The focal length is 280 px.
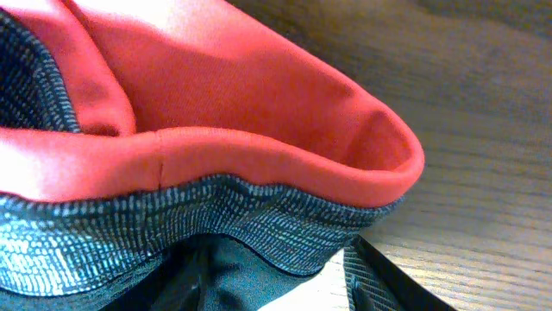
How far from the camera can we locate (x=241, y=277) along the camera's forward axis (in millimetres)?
90

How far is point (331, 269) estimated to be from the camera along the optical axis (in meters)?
0.10

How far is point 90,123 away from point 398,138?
73 mm

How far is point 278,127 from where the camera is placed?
77 mm

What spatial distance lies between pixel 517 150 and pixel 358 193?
55 millimetres

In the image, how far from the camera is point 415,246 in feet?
0.32

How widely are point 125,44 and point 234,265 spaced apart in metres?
0.07

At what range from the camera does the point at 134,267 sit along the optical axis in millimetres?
64

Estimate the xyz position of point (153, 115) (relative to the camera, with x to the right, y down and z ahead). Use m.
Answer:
(-0.032, -0.010, 0.074)

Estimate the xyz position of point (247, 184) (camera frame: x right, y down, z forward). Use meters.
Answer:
(-0.006, 0.007, 0.062)

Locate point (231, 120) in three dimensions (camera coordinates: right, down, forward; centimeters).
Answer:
(-1.1, -0.9, 7.5)

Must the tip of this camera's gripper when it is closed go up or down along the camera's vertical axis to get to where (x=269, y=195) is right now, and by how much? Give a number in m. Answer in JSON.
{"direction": "up", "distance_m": 0.026}

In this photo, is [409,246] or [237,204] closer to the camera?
[237,204]

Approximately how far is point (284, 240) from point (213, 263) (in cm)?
2.8

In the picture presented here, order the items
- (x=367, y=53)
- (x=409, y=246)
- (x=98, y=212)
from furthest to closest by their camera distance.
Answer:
(x=409, y=246) > (x=367, y=53) > (x=98, y=212)

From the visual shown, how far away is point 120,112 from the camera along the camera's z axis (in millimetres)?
64

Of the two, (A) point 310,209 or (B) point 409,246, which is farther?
(B) point 409,246

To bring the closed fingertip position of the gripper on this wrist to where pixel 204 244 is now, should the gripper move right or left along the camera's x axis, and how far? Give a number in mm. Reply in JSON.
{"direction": "left", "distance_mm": 20}

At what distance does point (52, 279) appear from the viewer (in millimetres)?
59

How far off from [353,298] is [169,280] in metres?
0.06

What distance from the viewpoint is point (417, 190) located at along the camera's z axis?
0.09 meters

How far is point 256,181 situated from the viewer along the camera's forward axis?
0.06 meters

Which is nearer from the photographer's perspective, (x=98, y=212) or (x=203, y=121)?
(x=98, y=212)

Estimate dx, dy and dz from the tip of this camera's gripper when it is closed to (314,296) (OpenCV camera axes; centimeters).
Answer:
(1.6, 2.0, 1.3)

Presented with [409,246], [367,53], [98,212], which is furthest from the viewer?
[409,246]

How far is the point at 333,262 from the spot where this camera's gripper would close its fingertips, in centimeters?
2.3
